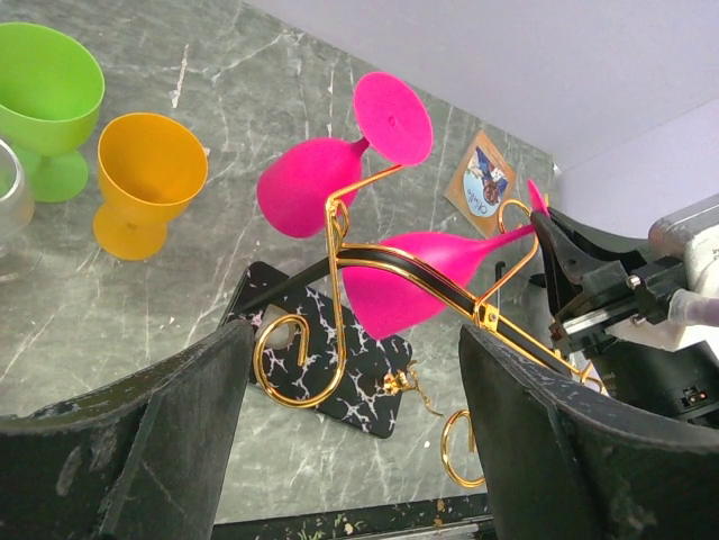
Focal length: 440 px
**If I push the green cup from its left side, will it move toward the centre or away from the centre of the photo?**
toward the centre

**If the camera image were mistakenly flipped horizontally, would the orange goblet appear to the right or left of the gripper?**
right

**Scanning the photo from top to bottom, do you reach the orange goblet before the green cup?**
no

